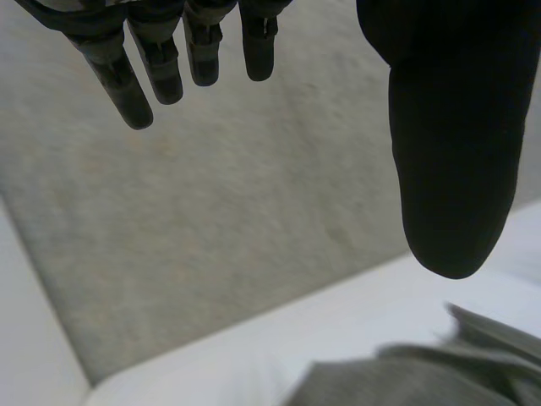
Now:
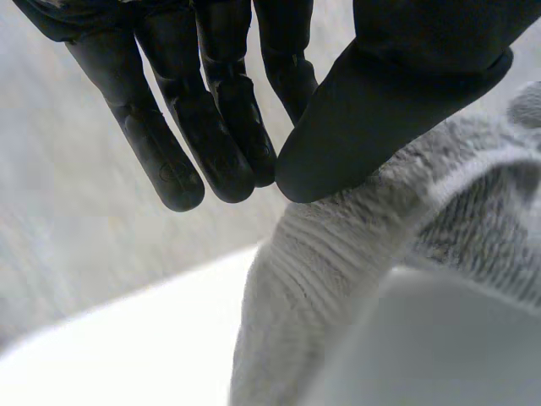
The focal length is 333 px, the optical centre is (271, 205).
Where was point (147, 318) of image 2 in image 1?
[218, 365]
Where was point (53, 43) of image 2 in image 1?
hidden
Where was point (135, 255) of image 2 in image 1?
[206, 303]
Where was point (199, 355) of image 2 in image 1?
out of view
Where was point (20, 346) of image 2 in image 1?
[112, 382]
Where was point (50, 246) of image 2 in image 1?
[135, 296]
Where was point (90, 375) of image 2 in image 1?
out of view
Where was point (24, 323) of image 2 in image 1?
[115, 362]
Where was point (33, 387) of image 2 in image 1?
out of view
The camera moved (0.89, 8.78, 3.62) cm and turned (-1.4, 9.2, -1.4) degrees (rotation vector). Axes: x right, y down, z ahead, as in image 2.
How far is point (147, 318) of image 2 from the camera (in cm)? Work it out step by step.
Match in image 1: (218, 365)
Lens distortion: small
Without the rotation = (218, 365) rotated by (1.4, -9.2, 1.4) degrees = (158, 359)
Disparity in y = 359 - 318 = 41 px
Pixels from centre = 359 - 205 = 154 px
Depth = (focal length × move down - pixels from centre × move ahead) / disparity = (333 × 8.78 - 154 × 3.62) / 41 = (2923.74 - 557.48) / 41 = 2366.26 / 41 = 57.7 cm
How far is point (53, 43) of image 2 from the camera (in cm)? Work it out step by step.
Match in image 1: hidden, so can't triangulate
Estimated depth ≈ 55.3 cm
